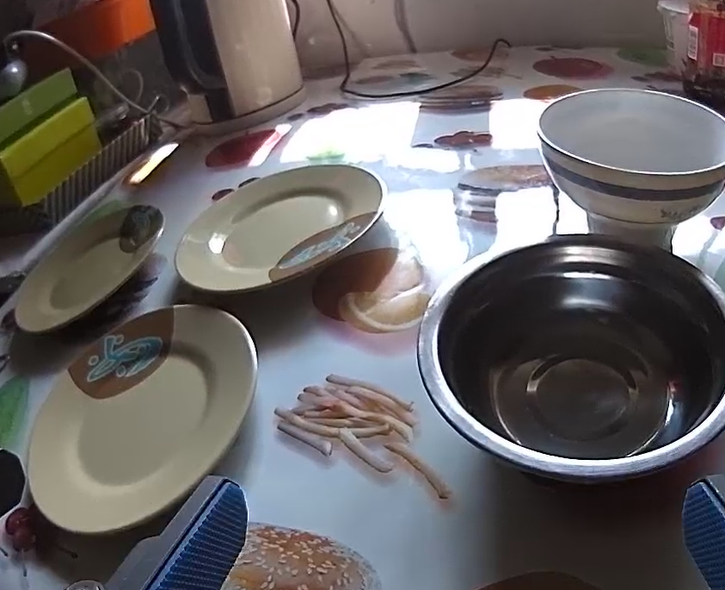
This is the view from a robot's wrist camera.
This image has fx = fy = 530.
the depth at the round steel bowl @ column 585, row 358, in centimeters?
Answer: 22.0 cm
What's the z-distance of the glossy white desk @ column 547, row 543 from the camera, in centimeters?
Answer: 16.4 cm
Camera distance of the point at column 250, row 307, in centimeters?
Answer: 31.2 cm
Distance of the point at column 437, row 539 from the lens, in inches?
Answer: 7.0 in
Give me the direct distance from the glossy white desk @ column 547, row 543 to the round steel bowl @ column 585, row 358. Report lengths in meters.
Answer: 0.090 m
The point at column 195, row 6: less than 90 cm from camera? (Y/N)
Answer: Y
